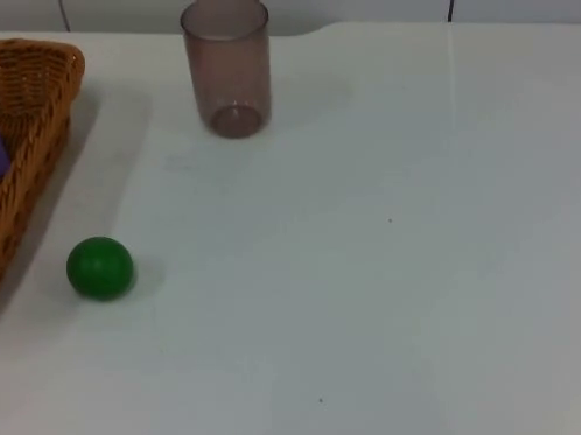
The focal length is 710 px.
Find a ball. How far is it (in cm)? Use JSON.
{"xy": [99, 262], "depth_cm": 48.3}
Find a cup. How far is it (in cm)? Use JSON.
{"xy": [226, 41], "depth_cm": 53.8}
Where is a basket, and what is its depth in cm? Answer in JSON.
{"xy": [16, 86], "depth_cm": 62.5}
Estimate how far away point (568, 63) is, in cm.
67.8
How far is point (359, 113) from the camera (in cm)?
64.1
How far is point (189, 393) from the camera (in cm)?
45.2
